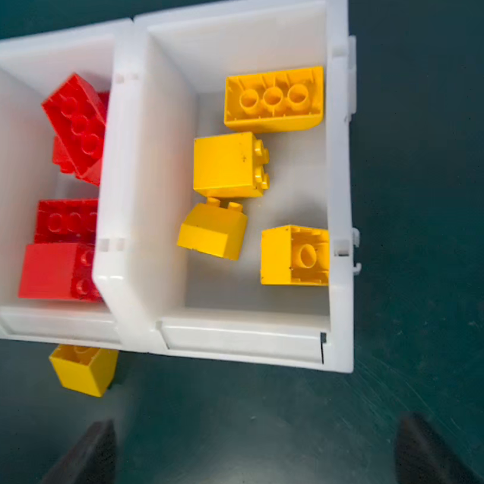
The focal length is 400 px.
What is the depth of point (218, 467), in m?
0.247
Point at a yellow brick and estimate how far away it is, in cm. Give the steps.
Position in the image: (232, 157)
Edges: (194, 166), (264, 164)
Size in pixels = sqrt((264 - 194)^2 + (166 - 164)^2) = 70 px
True size: about 4.3 cm
Distance from the camera = focal length * true size / size in pixels = 400 * 4.3 / 70 = 24.6 cm
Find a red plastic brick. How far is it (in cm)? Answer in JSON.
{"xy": [57, 263], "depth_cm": 23.6}
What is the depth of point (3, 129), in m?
0.262
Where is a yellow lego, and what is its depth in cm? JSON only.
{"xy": [275, 100], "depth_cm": 24.8}
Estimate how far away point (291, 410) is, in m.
0.240
